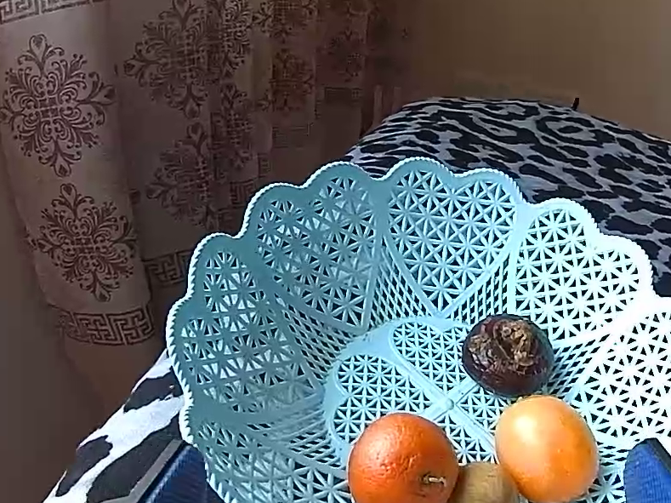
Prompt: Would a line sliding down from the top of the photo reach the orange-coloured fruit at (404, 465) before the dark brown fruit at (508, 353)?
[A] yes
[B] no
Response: [B]

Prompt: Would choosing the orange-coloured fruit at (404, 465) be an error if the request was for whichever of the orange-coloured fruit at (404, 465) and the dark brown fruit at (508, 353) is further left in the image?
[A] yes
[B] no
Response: [B]

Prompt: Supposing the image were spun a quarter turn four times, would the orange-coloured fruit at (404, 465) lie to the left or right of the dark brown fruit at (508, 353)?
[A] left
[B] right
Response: [A]

